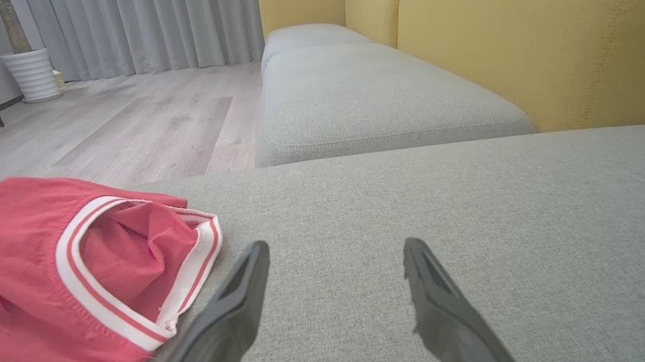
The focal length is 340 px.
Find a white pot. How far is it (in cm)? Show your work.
Pixel: (28, 65)
Edge pixels: (16, 80), (52, 68)
Span in pixels = sqrt((52 - 16)**2 + (80 - 68)**2) = 38 px
Actual span ~ 27.5 cm
Distance = focal length * actual span / span in pixels = 340 * 27.5 / 38 = 246.1 cm
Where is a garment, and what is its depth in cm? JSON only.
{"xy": [49, 269], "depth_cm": 20.9}
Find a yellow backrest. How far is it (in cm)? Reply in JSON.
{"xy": [593, 33], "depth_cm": 57.5}
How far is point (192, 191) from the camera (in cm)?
41.8
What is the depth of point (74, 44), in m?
3.199
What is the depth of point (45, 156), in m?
1.615
